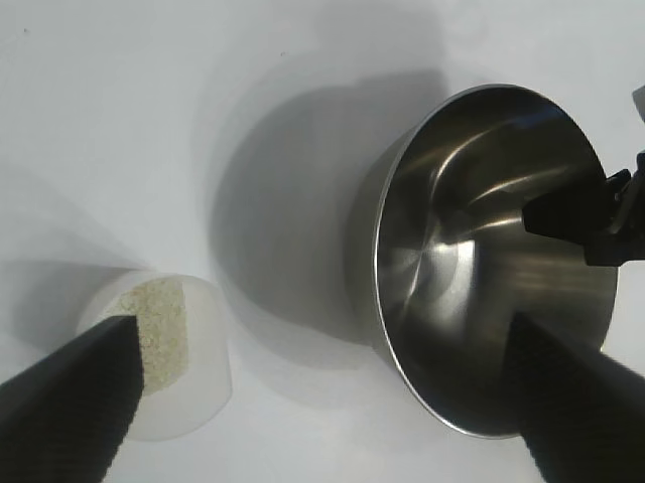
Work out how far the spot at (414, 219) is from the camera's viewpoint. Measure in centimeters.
I'd say 37.4 cm.
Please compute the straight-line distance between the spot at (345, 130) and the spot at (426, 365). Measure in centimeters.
The distance is about 17.6 cm.
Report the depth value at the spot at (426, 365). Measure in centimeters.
It's 34.8 cm away.
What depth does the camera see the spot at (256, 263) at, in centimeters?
Estimated at 34.5 cm.
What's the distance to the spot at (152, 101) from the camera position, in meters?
Approximately 0.311 m.
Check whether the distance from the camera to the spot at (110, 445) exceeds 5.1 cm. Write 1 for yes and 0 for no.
1
